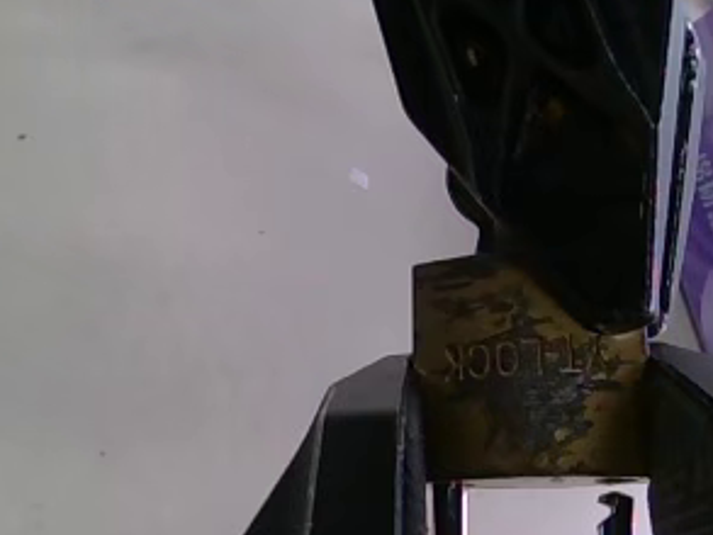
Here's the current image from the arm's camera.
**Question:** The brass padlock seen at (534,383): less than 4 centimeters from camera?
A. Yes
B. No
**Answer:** B

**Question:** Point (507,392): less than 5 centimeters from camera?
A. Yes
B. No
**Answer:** B

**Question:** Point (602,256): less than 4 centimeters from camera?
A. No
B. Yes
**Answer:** A

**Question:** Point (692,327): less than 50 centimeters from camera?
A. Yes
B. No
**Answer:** A

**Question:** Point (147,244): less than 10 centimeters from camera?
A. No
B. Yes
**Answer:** A

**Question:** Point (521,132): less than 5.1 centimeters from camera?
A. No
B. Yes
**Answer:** A

